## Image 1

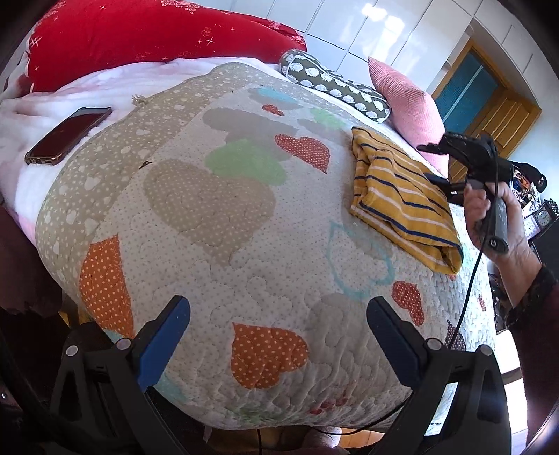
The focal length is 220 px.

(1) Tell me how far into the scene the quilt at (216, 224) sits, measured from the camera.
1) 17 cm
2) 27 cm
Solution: 1) 17 cm
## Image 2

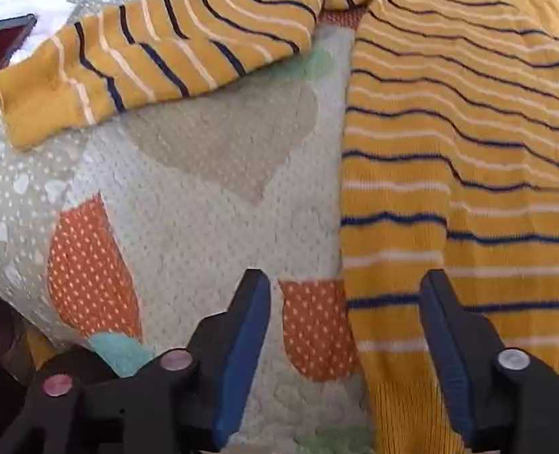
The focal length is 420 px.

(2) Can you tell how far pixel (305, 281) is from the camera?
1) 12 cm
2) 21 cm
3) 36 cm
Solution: 2) 21 cm
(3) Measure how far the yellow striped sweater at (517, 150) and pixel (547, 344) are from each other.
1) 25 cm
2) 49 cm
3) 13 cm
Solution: 3) 13 cm
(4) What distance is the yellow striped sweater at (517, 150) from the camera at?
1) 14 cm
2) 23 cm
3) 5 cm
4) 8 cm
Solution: 2) 23 cm
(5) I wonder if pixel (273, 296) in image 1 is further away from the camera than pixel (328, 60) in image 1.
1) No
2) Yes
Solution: 1) No
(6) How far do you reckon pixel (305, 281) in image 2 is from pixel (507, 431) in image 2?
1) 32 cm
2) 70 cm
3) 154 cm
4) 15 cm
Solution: 4) 15 cm
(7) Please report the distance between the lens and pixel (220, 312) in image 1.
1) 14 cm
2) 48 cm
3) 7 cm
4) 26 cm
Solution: 1) 14 cm
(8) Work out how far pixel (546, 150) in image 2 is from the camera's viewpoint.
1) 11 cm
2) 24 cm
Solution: 2) 24 cm
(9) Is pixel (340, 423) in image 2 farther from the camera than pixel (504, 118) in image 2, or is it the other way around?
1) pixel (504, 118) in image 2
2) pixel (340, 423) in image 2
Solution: 1) pixel (504, 118) in image 2
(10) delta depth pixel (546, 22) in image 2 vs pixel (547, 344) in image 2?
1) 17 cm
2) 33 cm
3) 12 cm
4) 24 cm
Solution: 1) 17 cm
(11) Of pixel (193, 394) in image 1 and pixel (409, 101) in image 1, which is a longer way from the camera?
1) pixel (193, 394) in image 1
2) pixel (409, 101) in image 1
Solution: 2) pixel (409, 101) in image 1
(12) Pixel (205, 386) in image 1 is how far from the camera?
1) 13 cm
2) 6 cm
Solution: 1) 13 cm
